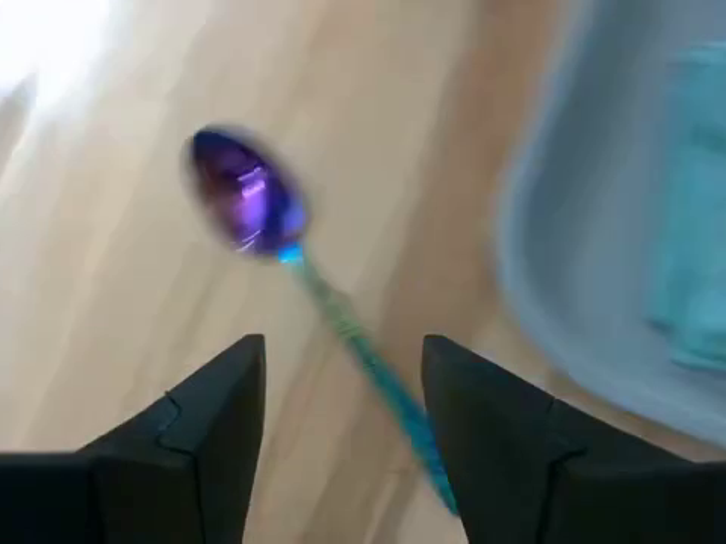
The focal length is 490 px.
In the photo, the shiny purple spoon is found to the left of the gripper.
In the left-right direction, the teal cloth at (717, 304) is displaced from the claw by 144 millimeters to the right.
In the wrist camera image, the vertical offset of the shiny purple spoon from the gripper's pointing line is 17 millimeters up.
